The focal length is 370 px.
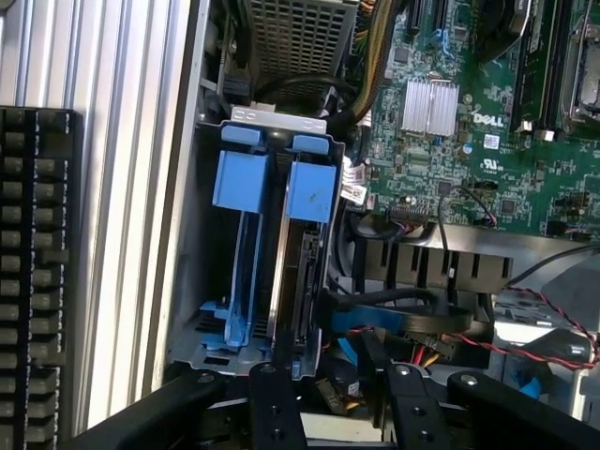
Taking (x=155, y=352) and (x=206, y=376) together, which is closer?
(x=206, y=376)

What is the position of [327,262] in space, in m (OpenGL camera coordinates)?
(0.014, -0.016, -0.183)

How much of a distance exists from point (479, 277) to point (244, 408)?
0.654 ft

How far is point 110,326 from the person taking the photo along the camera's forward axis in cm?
33.3

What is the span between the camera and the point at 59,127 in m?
0.295

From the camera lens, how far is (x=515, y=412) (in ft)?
0.275

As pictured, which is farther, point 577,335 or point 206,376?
point 577,335

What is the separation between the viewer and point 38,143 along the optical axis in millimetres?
298

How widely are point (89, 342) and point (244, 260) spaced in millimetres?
224

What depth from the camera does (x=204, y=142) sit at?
170 millimetres

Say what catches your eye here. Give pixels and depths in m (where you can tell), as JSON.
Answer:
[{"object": "disk", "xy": [302, 272], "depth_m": 0.180}, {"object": "blue cable", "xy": [375, 315]}]

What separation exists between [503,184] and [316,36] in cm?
22.0

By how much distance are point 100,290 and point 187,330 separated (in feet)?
0.559

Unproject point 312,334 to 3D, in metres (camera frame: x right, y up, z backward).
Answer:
(0.006, -0.051, -0.179)

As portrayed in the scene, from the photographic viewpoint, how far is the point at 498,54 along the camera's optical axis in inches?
10.81

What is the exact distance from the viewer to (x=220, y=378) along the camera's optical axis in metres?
0.099

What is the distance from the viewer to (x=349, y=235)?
315mm
